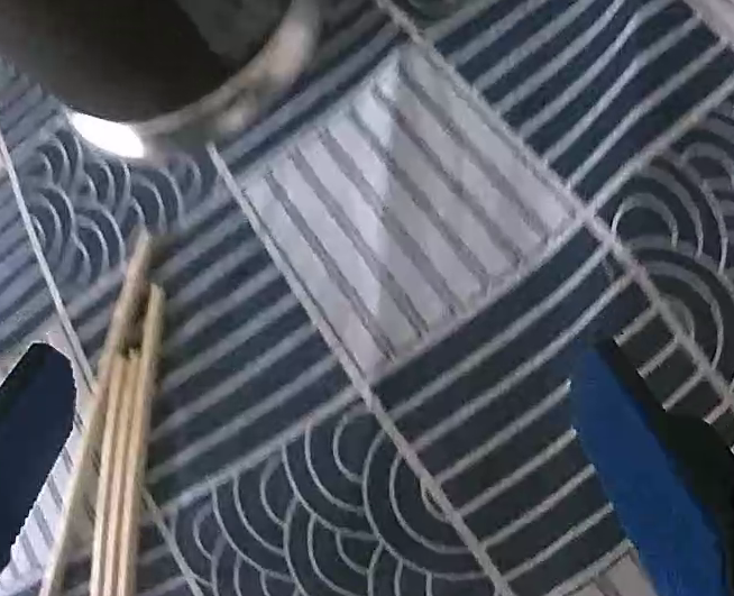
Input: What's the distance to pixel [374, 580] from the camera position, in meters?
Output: 0.173 meters.
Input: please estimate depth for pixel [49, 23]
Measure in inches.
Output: Close to 6.3 inches.
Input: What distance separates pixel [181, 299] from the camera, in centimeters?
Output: The depth is 20.8 centimeters.
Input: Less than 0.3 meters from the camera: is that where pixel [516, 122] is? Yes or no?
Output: Yes.
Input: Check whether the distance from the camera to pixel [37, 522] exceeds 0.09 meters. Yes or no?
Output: Yes.
